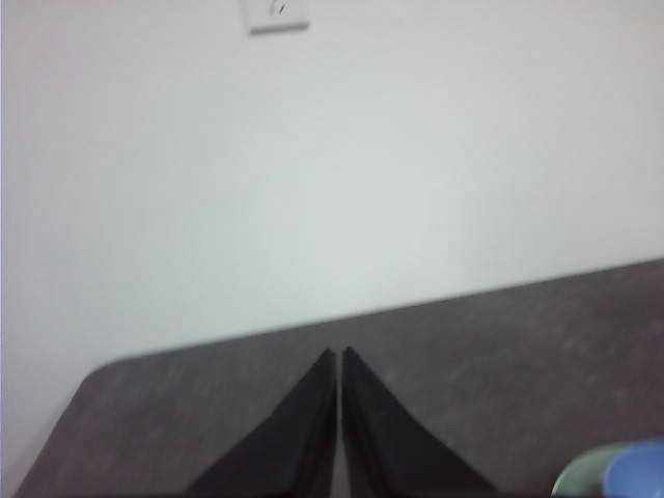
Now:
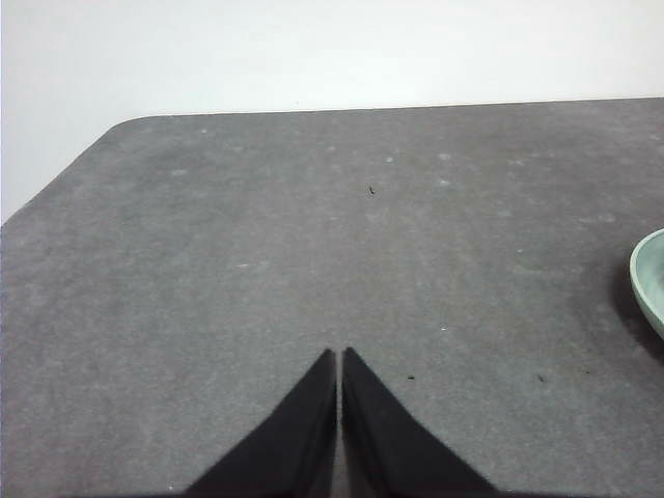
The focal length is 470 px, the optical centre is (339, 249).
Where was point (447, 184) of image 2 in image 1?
hidden
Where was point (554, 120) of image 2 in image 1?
[473, 320]
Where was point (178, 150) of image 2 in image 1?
[148, 402]
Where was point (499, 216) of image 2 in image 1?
hidden
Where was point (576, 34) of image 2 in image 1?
[476, 245]
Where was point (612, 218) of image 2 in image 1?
[528, 442]
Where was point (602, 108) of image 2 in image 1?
[511, 300]
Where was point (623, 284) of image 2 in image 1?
out of view
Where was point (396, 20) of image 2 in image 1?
[330, 254]
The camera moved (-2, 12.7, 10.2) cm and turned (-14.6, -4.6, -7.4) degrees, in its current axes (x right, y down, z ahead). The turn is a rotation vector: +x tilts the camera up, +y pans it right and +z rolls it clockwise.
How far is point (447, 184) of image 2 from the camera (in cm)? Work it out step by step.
Match in image 1: hidden, so can't triangulate
Depth ≈ 48.3 cm
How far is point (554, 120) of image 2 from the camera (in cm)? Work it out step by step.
Match in image 1: (473, 320)
Lens distortion: small
With the camera's turn undone = (473, 320) rotated by (14.6, 4.6, 7.4) degrees = (511, 220)
Shift in y = 220 - 120 = 100 px
Pixels from centre = 220 - 249 = -29 px
Depth = (focal length × move down - pixels from centre × move ahead) / shift = (470 × 12.7 - (-29) × 10.2) / 100 = (5969 - (-295.8)) / 100 = 6264.8 / 100 = 62.6 cm
